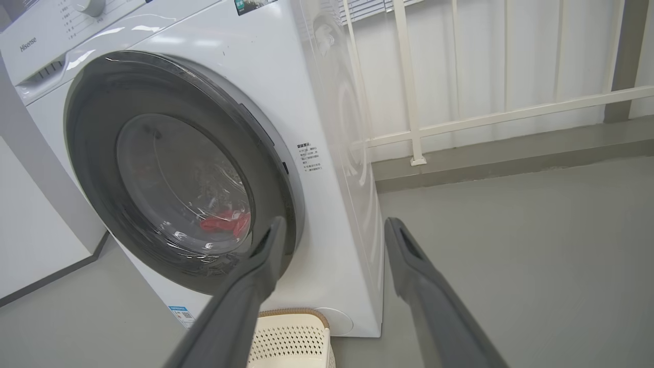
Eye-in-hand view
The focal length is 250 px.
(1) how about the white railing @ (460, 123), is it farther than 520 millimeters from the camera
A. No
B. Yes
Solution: B
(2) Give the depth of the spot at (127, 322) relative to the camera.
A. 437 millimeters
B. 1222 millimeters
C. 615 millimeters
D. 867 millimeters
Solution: D
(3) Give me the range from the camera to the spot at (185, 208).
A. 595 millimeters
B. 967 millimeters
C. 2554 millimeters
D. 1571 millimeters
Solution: A
